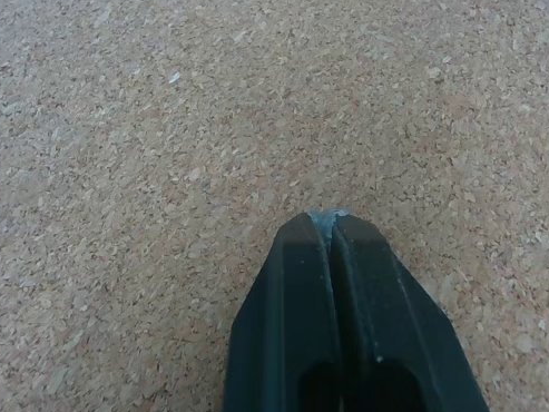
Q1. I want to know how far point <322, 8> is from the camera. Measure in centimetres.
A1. 14.4 centimeters

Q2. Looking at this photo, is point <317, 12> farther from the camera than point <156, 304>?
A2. Yes

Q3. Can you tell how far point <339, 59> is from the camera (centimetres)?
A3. 13.3 centimeters

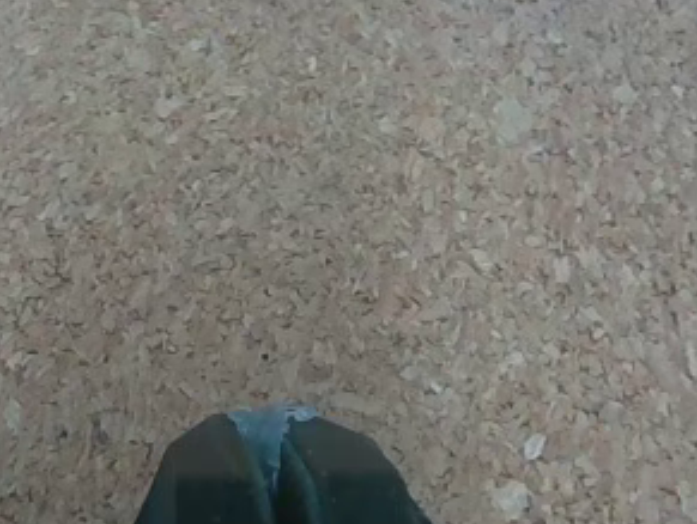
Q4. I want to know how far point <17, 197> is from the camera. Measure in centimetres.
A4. 12.1 centimeters

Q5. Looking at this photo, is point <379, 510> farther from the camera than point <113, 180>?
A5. No

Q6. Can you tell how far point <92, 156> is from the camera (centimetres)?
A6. 12.6 centimeters

